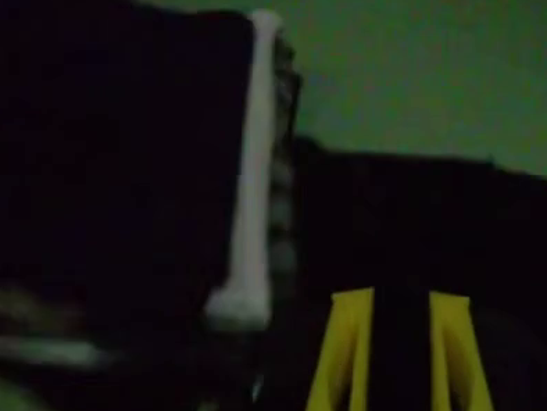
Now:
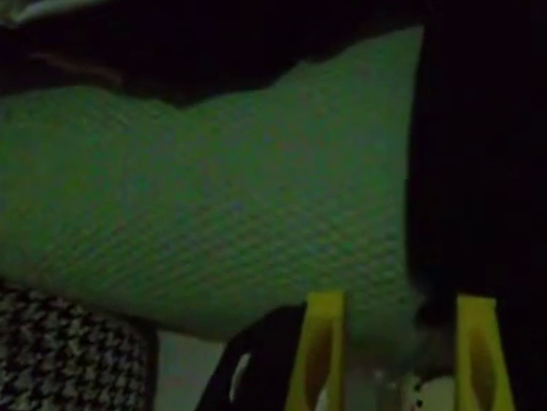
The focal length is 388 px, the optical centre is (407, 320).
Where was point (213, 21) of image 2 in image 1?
[115, 396]
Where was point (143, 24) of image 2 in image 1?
[59, 387]
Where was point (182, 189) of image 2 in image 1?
out of view
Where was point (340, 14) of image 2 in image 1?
[214, 387]
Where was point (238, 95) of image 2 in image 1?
out of view
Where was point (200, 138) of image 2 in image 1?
out of view
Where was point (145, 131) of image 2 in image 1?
out of view
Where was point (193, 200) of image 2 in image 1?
out of view
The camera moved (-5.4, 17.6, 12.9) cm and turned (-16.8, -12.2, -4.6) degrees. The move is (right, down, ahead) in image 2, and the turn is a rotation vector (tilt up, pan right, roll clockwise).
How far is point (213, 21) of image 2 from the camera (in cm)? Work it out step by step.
In image 1: (115, 396)
Lens distortion: too large to triangulate
Estimated depth ~ 21.6 cm
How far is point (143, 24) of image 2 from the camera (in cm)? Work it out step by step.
In image 1: (59, 387)
Lens distortion: too large to triangulate
Estimated depth ~ 20.6 cm
